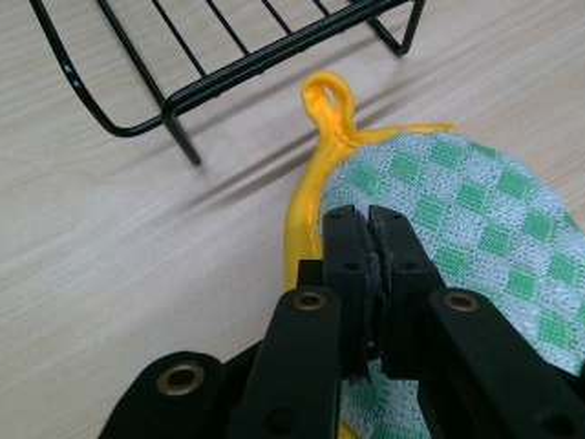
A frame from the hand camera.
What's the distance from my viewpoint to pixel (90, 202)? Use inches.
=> Estimated at 6.7 in.
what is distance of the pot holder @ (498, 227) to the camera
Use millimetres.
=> Maybe 136 mm.
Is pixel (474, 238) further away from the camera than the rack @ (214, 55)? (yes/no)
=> No
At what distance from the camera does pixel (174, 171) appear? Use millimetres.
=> Depth: 172 mm.
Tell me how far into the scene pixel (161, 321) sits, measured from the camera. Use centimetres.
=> It's about 15.3 cm away.
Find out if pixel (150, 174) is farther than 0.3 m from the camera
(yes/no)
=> No
